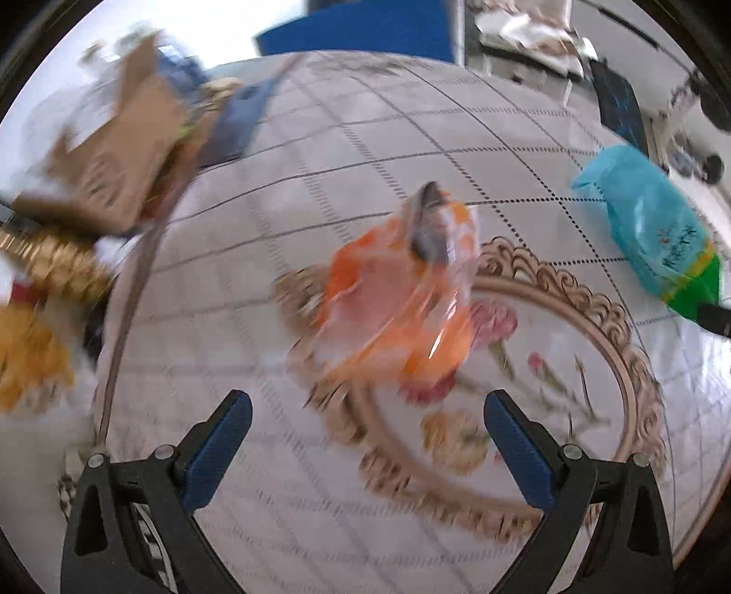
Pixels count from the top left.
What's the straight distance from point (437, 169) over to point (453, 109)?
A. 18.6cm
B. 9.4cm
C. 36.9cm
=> B. 9.4cm
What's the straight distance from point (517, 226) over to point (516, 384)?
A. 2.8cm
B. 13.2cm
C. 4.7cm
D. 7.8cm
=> B. 13.2cm
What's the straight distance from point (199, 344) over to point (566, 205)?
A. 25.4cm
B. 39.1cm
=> B. 39.1cm
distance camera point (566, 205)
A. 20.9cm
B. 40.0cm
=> A. 20.9cm
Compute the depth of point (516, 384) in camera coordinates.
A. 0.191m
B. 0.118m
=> A. 0.191m
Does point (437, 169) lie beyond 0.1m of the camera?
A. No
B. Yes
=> B. Yes
